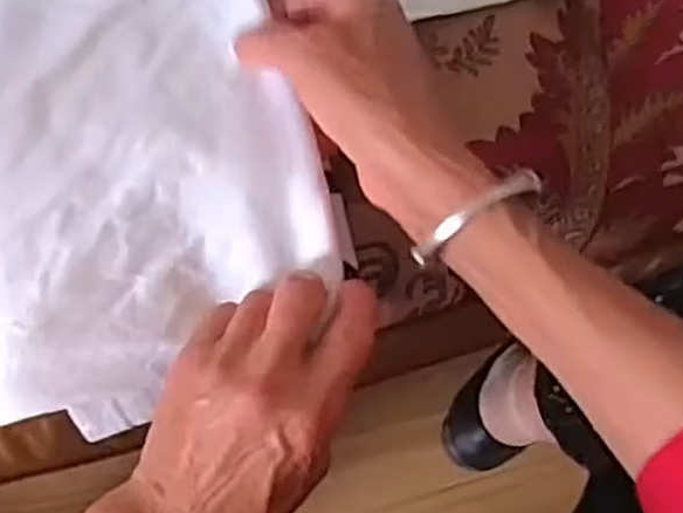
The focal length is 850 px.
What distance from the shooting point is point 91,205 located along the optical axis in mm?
374

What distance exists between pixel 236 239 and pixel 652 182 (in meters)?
0.191

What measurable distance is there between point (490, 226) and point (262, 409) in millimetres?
109

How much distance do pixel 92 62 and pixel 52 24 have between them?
29mm

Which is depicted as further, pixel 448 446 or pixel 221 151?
pixel 448 446

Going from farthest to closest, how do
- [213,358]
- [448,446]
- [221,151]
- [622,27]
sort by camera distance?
[448,446], [622,27], [221,151], [213,358]

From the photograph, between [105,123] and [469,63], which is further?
[469,63]

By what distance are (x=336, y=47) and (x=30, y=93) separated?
0.148 m

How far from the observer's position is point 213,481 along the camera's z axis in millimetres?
329

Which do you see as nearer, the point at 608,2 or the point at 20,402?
the point at 20,402

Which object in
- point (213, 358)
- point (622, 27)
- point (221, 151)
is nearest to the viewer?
point (213, 358)

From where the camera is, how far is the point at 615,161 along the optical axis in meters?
0.410

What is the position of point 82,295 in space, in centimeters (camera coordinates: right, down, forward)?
(-11.5, 1.8, 36.9)

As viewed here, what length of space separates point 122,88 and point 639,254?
9.96 inches

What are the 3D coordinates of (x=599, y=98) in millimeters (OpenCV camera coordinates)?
(122, -75, 417)

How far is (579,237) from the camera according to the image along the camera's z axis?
414 mm

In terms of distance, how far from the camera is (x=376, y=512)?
32.36 inches

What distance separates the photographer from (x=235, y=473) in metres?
0.329

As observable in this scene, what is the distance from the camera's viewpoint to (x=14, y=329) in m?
0.361

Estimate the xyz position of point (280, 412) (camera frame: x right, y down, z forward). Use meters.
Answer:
(-0.024, 0.059, 0.325)

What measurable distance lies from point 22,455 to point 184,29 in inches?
8.69

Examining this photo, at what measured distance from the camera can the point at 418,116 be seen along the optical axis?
332 mm

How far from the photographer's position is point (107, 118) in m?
0.382
